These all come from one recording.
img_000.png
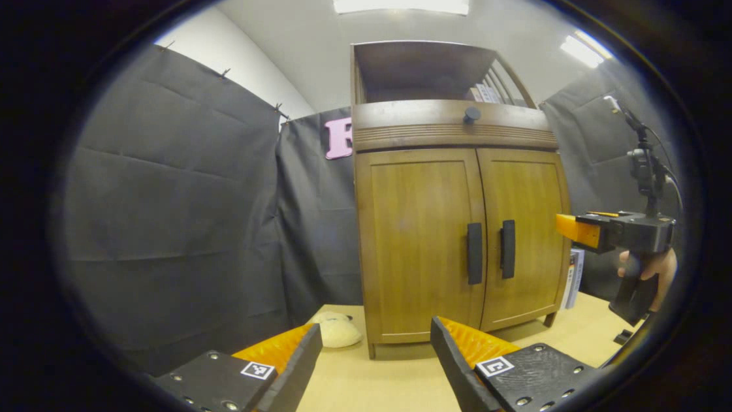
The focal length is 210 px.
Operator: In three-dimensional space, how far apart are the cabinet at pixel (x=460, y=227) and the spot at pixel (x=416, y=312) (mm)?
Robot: I get 169 mm.
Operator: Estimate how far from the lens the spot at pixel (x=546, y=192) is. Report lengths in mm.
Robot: The depth is 276 mm.
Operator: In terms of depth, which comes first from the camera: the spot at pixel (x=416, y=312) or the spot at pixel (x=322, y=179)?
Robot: The spot at pixel (x=416, y=312), by the look of it.
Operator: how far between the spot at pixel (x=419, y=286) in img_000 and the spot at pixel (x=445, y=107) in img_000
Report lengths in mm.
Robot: Around 352 mm.
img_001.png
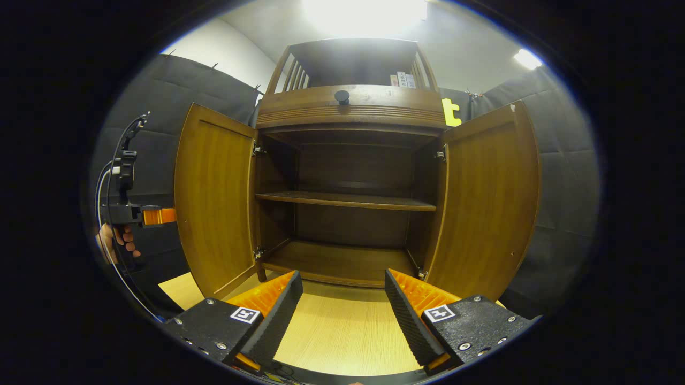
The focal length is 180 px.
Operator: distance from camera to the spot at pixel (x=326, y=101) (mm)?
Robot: Its depth is about 399 mm.
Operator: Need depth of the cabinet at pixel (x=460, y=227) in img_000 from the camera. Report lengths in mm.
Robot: It's about 298 mm away.
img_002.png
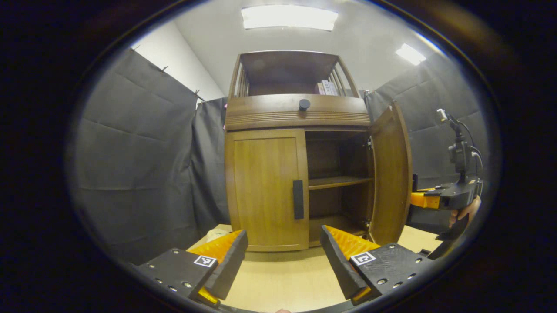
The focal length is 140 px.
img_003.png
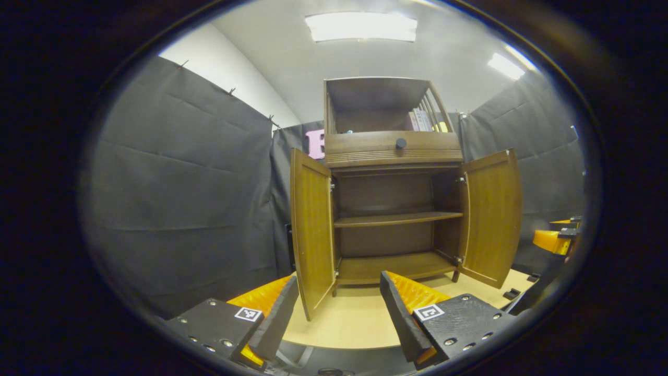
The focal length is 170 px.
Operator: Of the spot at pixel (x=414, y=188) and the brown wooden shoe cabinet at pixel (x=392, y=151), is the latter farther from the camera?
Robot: No
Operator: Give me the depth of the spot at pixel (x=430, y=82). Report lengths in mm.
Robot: The camera is 544 mm from the spot at pixel (x=430, y=82).
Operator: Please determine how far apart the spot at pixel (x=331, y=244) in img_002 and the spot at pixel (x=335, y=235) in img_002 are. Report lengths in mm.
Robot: It comes to 17 mm.
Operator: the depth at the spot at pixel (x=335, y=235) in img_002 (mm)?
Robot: I'd say 102 mm.
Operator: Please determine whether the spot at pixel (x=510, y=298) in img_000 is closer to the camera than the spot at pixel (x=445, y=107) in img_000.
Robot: Yes
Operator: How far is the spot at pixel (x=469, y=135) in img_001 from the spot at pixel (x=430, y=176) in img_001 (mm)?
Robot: My estimate is 232 mm.
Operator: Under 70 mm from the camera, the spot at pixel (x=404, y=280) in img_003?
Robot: No
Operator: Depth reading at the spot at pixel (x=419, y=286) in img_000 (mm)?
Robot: 292 mm.
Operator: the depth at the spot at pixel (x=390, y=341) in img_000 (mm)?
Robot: That's 282 mm.
